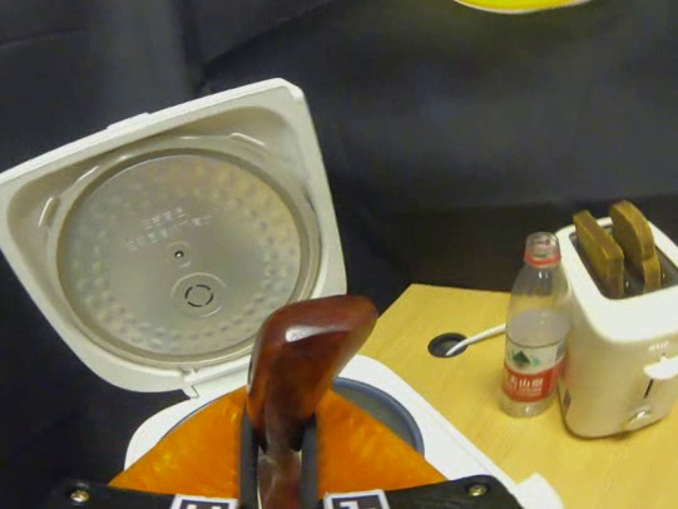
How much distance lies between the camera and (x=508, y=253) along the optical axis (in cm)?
55.9

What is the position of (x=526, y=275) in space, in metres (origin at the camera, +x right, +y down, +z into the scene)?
(0.158, 0.023, 0.312)

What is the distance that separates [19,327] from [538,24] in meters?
1.058

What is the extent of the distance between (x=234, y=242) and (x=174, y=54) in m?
0.664

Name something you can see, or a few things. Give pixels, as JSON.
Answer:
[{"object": "worktop", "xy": [672, 498]}]

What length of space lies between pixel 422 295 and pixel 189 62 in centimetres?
67.0

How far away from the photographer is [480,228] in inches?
22.14

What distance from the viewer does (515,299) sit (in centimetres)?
32.2

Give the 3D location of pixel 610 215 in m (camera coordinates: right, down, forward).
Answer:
(0.267, -0.034, 0.326)

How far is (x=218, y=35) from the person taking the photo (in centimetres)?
62.6

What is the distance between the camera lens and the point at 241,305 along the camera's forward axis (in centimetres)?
26.6

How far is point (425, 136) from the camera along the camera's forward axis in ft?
1.755

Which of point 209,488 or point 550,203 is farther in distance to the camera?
point 550,203

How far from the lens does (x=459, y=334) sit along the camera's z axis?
0.538 meters

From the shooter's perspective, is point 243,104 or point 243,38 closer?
point 243,104

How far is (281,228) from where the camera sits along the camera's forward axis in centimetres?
25.3

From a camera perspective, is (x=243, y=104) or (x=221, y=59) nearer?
(x=243, y=104)

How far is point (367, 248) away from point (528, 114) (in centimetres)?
35.8
